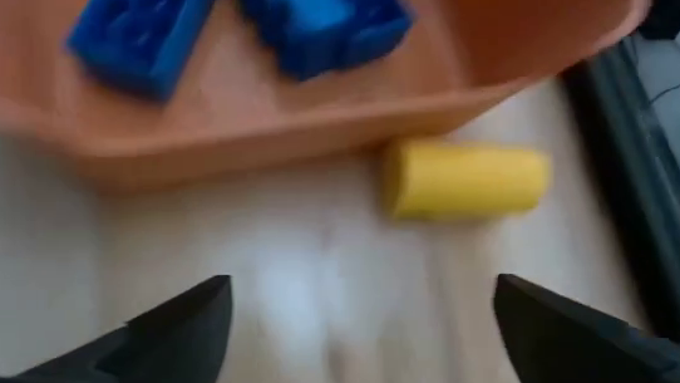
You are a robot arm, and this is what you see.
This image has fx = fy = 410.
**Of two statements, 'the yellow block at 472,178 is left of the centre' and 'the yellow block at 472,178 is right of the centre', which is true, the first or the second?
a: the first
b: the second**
b: the second

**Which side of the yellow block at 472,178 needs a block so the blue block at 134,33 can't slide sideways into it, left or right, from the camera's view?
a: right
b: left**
b: left

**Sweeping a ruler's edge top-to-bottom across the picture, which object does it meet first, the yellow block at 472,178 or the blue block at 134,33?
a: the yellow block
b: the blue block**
b: the blue block

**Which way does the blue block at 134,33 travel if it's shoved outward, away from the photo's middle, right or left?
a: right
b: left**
b: left

